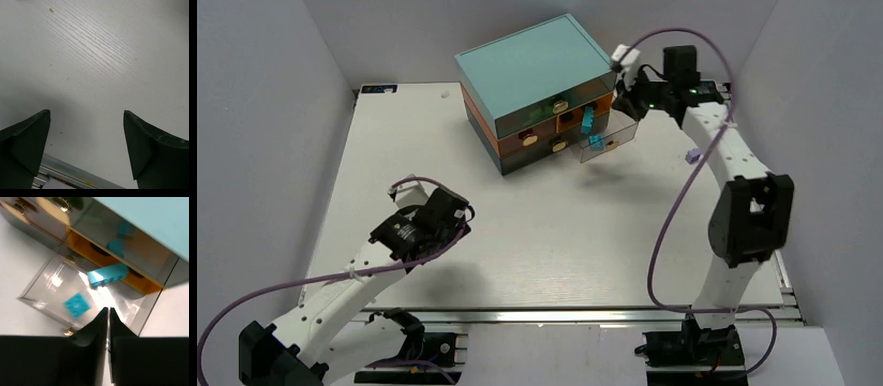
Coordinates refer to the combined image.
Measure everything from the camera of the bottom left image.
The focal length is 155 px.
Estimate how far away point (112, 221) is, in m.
0.142
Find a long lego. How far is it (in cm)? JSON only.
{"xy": [107, 274], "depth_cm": 24.0}
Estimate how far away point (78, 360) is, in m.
0.044
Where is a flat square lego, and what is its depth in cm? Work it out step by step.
Position in the image: (78, 304)
Endpoints: (68, 312), (85, 299)
Size in the image = √((85 − 68)² + (312 − 299)²) = 21 px
Physical size ≈ 3.2 cm
Depth = focal length × physical size ÷ size in the image = 155 × 3.2 ÷ 21 = 23.6 cm
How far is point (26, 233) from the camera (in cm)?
33.3
